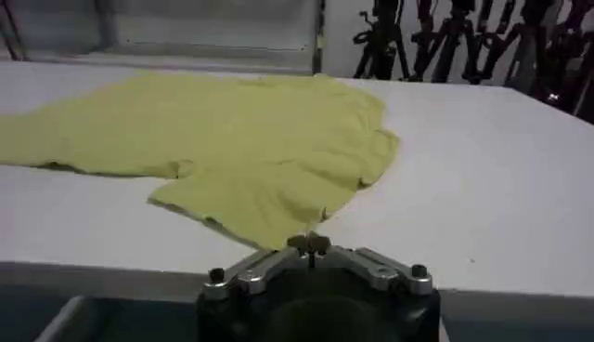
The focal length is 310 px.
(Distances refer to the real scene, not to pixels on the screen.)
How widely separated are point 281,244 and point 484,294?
0.15 m

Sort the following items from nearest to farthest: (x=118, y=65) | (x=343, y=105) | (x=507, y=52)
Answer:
1. (x=343, y=105)
2. (x=118, y=65)
3. (x=507, y=52)

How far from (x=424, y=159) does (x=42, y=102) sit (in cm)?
60.1

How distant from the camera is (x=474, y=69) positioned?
122.8cm

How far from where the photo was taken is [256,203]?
280mm

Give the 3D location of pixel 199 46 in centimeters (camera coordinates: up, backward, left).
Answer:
(57.6, -135.9, 45.1)

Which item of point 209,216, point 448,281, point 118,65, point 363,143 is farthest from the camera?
point 118,65

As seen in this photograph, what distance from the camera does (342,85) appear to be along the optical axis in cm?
63.2

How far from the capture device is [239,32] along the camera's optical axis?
1340 mm

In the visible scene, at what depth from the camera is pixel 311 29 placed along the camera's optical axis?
1.32 metres

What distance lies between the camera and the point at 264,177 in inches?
12.57

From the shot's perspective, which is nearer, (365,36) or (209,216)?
(209,216)

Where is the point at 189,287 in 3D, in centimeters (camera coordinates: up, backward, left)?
(-7.9, -21.8, 7.9)

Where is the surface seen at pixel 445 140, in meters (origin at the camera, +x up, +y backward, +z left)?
(0.050, -0.428, -0.203)

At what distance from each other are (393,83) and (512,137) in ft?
1.01

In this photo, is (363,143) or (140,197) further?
(363,143)

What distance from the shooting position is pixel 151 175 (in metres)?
0.32

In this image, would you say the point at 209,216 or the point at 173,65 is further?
the point at 173,65

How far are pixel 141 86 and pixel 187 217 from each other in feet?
1.46

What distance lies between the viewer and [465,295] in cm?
21.0

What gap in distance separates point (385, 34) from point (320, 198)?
3.212ft

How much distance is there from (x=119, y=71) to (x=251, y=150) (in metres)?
0.52

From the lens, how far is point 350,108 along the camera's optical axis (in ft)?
1.69
